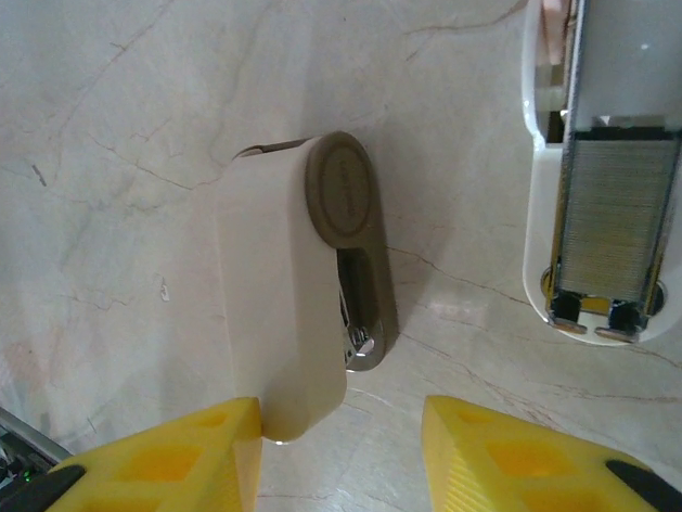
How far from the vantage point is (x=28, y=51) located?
17.4 centimetres

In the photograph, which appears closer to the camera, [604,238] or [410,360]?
[604,238]

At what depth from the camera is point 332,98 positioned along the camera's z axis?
0.345ft

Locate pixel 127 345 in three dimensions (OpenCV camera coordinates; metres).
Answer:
(-0.110, 0.046, 0.216)

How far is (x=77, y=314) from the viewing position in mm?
238

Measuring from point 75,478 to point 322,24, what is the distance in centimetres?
10.1

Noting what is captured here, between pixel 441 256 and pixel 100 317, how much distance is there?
0.195 metres

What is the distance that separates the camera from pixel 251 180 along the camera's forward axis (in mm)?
90

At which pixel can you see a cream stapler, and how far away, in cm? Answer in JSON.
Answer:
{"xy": [285, 301], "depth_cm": 8.6}

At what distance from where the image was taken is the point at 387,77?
3.77 inches

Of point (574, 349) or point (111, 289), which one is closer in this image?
point (574, 349)

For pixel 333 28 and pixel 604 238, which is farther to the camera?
pixel 333 28

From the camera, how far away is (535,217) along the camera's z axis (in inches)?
3.15

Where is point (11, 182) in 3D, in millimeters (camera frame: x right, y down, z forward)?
(-179, -40, 227)

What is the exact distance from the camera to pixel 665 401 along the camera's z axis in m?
0.087

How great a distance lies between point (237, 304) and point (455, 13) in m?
0.075

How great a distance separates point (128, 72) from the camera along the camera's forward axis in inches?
5.65

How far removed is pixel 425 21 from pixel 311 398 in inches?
3.22
